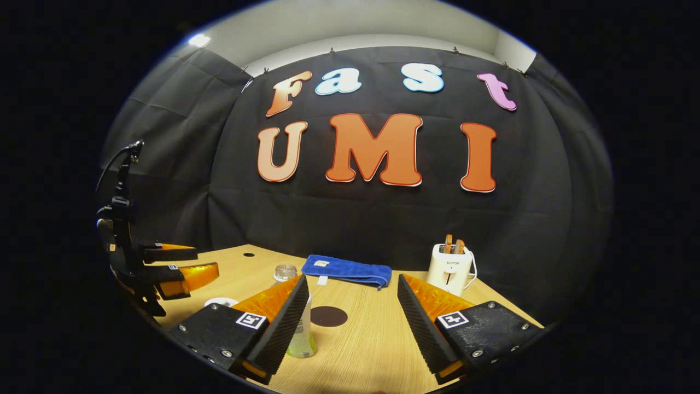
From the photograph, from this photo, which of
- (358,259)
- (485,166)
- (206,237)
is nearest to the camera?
(485,166)

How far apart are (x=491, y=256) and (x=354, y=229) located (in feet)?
1.897

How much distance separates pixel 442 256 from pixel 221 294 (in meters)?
0.625

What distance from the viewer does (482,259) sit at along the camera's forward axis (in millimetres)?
500

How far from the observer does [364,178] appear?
0.623 metres

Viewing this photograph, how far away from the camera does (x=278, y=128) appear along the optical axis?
756 mm

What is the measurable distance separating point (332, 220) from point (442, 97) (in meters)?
0.738

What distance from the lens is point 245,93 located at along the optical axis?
2.909ft

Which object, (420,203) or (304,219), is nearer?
(420,203)

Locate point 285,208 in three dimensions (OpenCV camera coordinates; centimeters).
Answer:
(-29.3, 3.3, 73.6)

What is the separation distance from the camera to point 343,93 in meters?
0.653

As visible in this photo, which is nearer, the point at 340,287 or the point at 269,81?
the point at 340,287

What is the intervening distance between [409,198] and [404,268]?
1.026ft

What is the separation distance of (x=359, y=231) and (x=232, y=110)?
1312 mm

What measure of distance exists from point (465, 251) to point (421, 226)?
196mm

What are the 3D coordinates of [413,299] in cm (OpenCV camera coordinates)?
(4.2, 7.5, 9.6)

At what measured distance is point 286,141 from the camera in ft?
2.420

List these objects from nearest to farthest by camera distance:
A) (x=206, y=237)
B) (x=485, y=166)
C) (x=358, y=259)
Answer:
(x=485, y=166) < (x=358, y=259) < (x=206, y=237)

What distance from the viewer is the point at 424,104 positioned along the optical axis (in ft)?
1.796

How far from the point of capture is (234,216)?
2.706 ft

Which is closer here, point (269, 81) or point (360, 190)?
point (360, 190)

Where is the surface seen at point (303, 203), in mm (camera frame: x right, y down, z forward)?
(-197, 10, 707)

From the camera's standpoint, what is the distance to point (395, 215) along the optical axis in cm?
60.4
